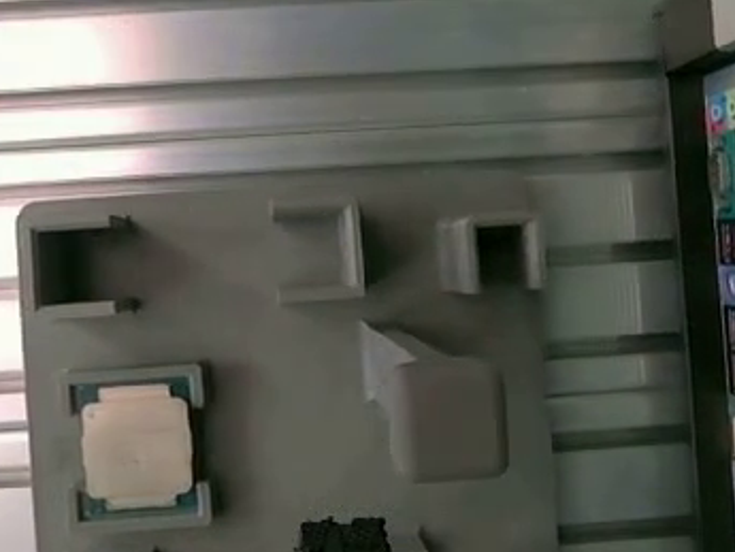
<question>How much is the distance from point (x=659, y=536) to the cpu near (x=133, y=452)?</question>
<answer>Best guess: 8.9 in.</answer>
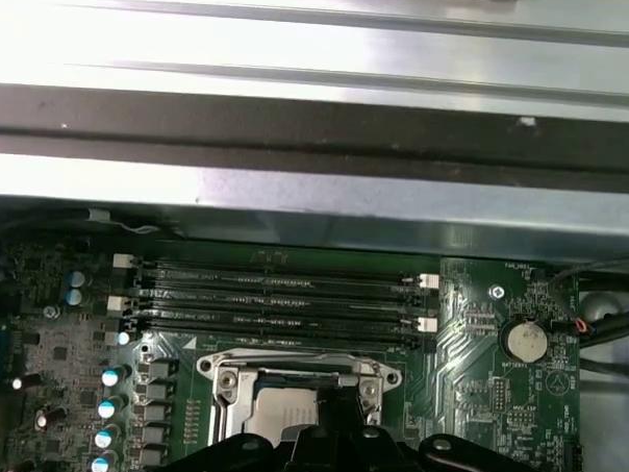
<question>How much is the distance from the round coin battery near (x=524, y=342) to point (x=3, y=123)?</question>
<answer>Best guess: 8.7 in.</answer>
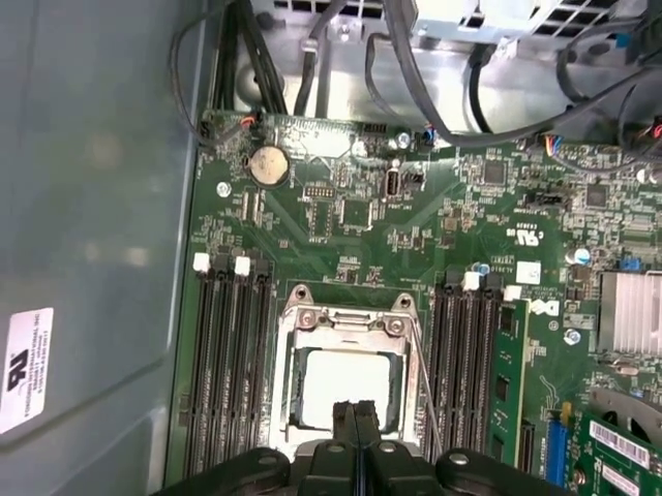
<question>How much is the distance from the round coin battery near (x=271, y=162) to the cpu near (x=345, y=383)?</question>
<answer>Best guess: 4.8 in.</answer>
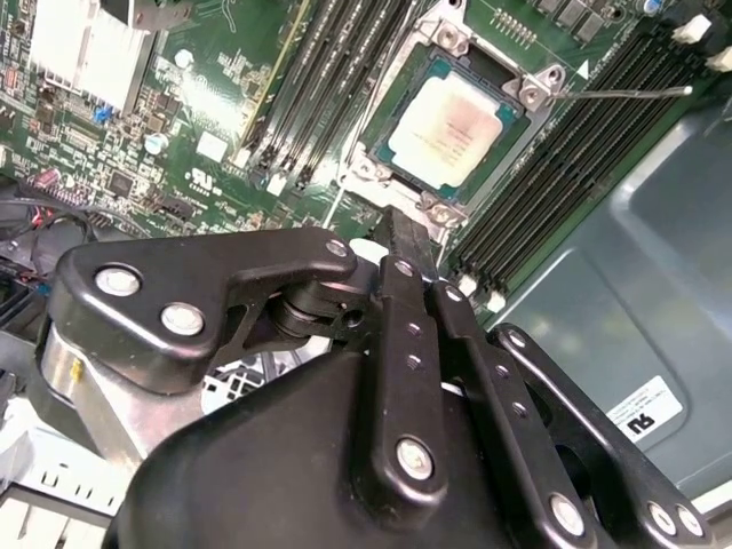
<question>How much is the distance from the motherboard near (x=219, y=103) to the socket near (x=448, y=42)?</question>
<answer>Best guess: 4.4 in.</answer>
